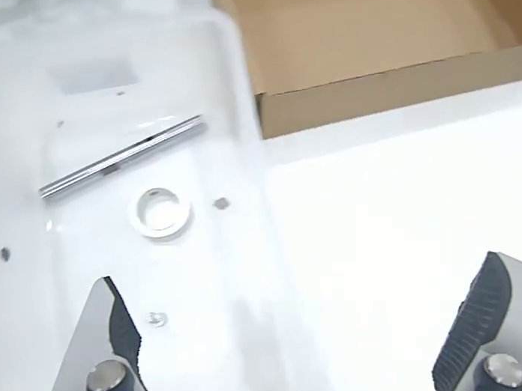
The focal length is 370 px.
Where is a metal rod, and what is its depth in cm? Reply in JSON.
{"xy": [191, 126], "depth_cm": 32.9}
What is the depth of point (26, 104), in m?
0.286
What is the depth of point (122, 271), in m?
0.296
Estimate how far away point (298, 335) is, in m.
0.299
